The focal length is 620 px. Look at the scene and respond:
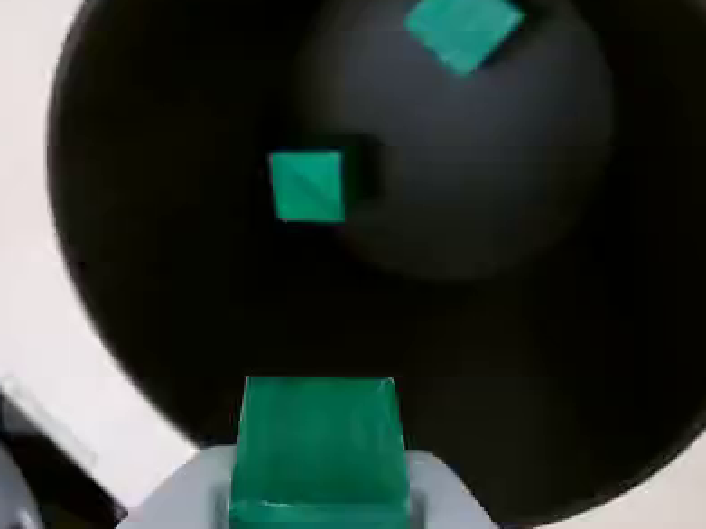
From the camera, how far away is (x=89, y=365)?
0.988ft

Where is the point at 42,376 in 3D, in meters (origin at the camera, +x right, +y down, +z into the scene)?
(-0.164, 0.060, 0.312)

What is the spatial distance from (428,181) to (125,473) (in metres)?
0.230

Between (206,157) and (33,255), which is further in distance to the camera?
(33,255)

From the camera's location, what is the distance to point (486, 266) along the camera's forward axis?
0.764ft

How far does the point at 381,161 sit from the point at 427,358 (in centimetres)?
7.0

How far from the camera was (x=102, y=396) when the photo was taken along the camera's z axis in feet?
1.012

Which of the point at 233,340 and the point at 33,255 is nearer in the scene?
the point at 233,340

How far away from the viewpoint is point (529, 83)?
0.677 feet

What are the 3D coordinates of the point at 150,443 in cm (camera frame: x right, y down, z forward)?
(-10.4, 9.3, 31.3)

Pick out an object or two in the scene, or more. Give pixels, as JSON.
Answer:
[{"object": "green block", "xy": [318, 491]}, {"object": "black pot", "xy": [161, 42]}]

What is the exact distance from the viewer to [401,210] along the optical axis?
9.12 inches

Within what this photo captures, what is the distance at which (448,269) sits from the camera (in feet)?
0.775

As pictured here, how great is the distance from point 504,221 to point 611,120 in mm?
44

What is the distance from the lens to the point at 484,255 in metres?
0.232

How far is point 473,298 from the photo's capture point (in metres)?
0.228

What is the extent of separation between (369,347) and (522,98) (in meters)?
0.093
